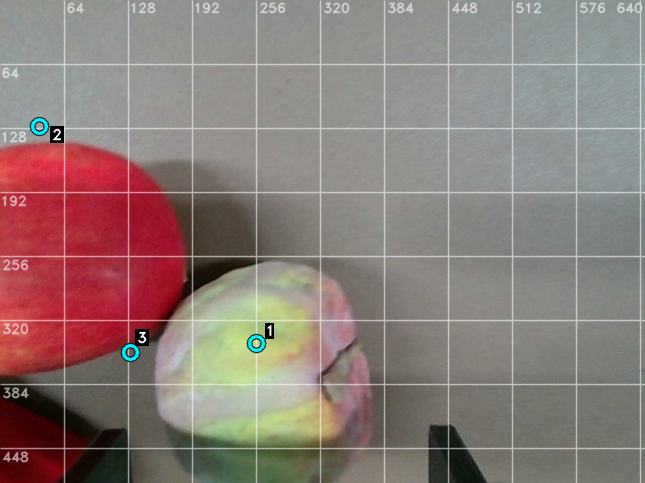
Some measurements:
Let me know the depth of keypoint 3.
8.0 inches.

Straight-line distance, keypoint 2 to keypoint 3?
3.7 inches.

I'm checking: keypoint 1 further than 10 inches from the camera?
No.

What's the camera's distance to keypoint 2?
7.6 inches.

